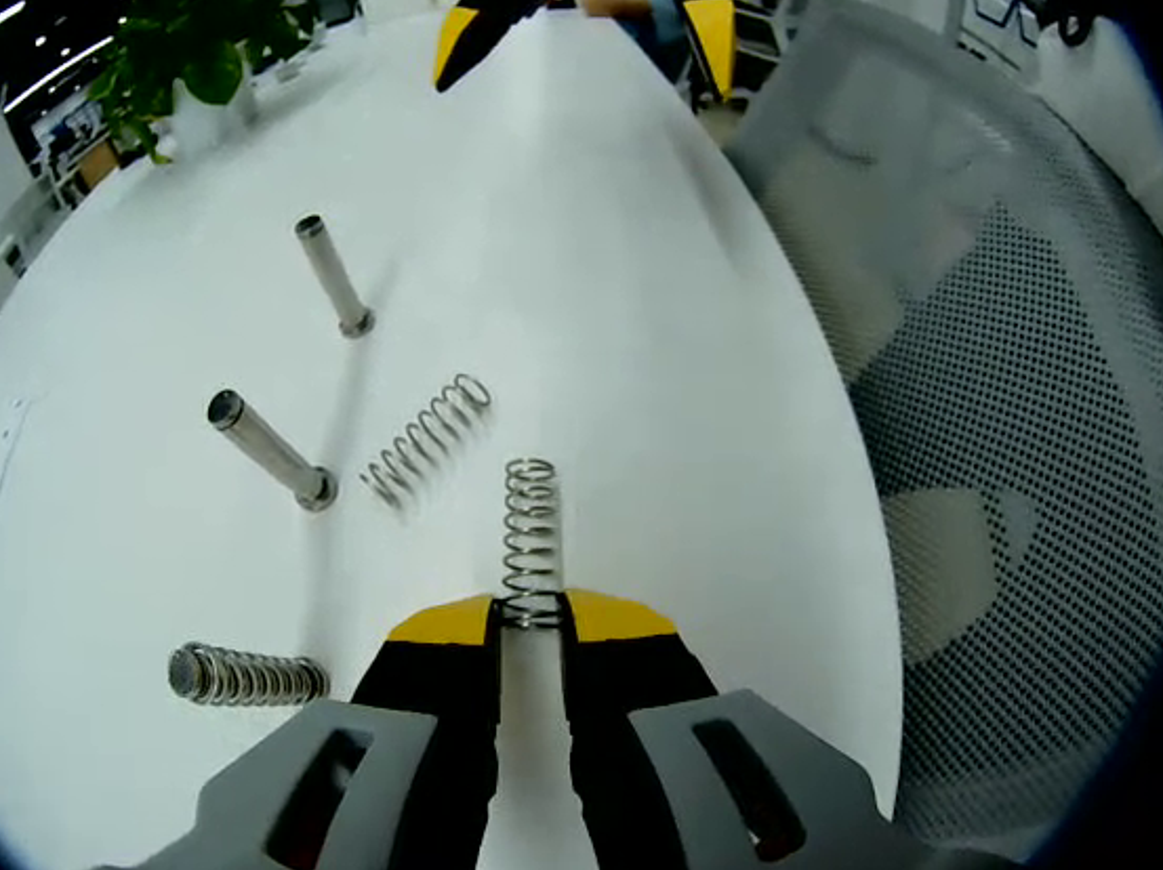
What's the grasp width for the steel spring at [531, 478]? Measure in mm. Tell me briefly.
Probably around 17 millimetres.
